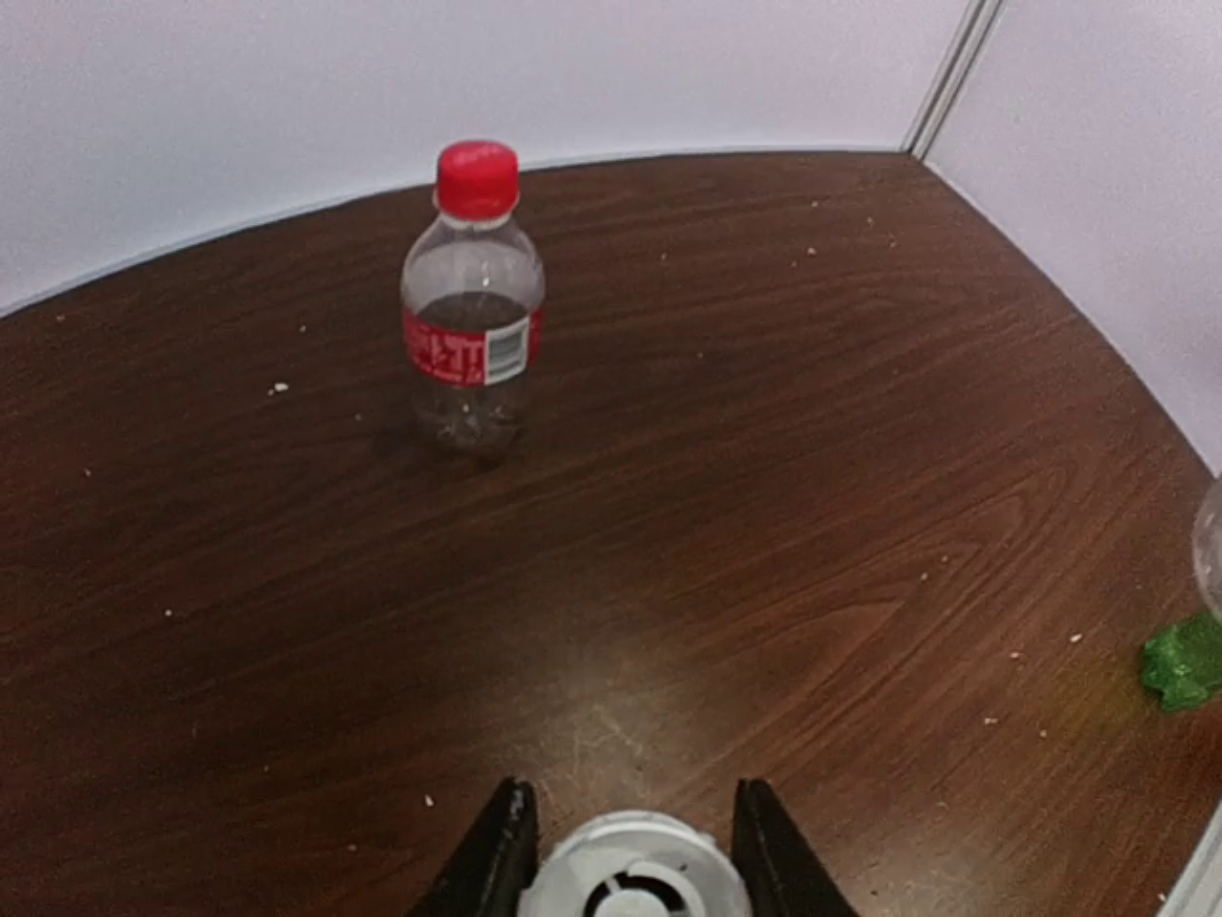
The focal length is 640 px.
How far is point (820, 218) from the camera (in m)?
0.533
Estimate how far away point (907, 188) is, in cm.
62.7
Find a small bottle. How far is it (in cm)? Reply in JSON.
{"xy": [472, 272], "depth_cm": 23.2}
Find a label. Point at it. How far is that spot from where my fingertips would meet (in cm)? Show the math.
Where the fingertips would meet: pixel (634, 810), depth: about 9.3 cm
Label: pixel (461, 358), depth: about 25.3 cm
Ahead = object depth - fingertip depth = 25.3 - 9.3 = 16.0 cm
Right of the fingertips: about -6.9 cm
Down from the fingertips: about -10.2 cm
Total distance = sqrt(ahead^2 + right^2 + down^2) = sqrt(16.0^2 + (-6.9)^2 + (-10.2)^2) = 20.2 cm
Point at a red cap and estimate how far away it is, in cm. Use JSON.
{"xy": [478, 170], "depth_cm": 20.3}
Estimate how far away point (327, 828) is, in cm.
21.5
